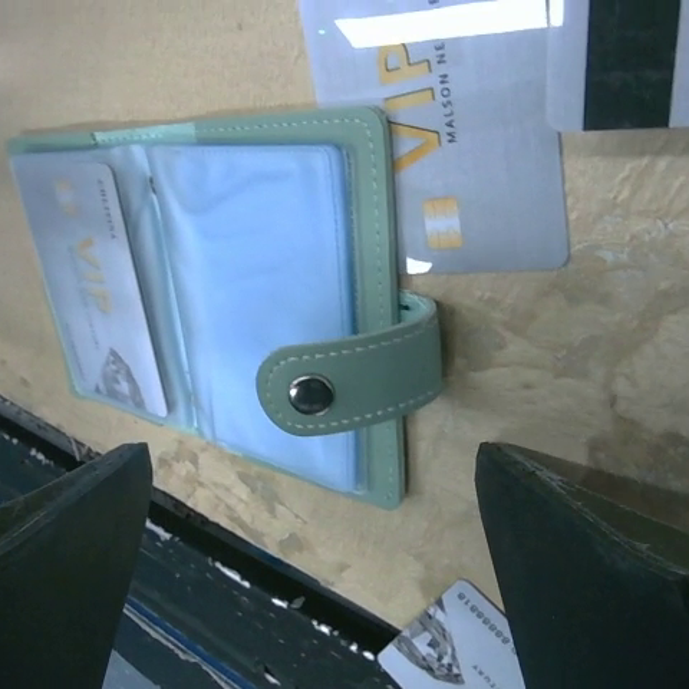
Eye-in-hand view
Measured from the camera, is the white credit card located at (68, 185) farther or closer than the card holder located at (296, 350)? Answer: farther
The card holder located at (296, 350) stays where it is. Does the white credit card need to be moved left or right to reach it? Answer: right
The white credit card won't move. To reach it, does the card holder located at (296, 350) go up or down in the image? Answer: up
